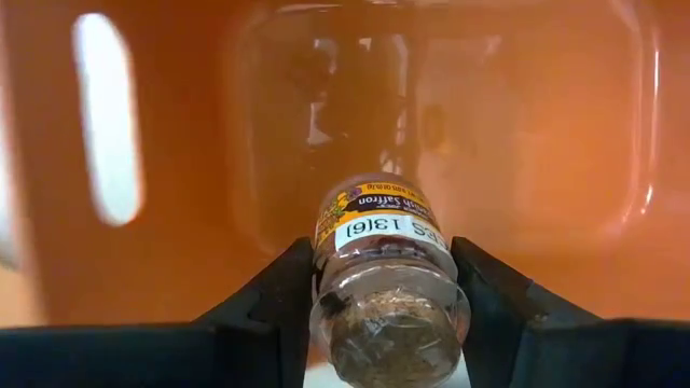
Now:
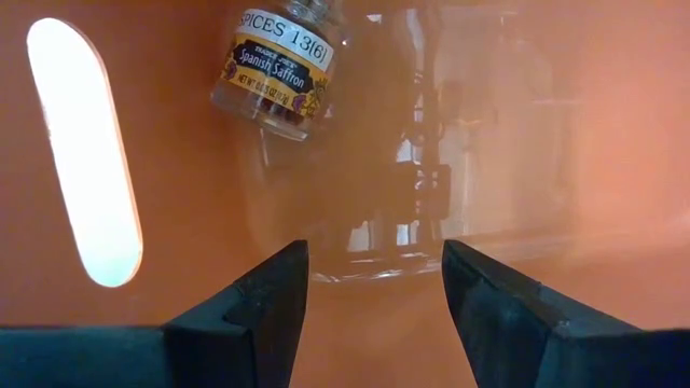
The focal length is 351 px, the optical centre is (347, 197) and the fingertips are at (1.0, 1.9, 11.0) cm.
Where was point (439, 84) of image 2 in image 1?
[419, 111]
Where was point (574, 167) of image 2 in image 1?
[528, 189]
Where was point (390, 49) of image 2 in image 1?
[377, 73]
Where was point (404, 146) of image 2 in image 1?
[387, 165]
